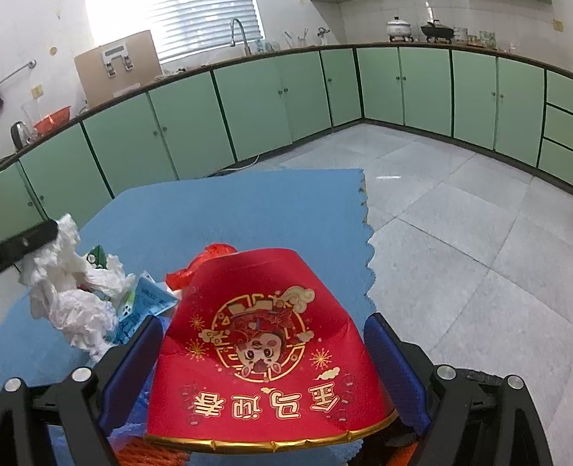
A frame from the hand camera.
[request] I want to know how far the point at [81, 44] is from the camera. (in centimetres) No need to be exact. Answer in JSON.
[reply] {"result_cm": 121}
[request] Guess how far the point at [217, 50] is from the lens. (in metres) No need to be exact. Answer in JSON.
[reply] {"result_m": 1.78}
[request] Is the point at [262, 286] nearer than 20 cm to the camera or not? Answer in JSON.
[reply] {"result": true}
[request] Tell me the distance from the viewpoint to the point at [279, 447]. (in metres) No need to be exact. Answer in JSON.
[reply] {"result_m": 0.08}
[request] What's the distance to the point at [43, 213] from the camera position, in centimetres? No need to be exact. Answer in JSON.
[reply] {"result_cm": 111}
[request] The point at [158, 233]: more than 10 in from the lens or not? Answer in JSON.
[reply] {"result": true}
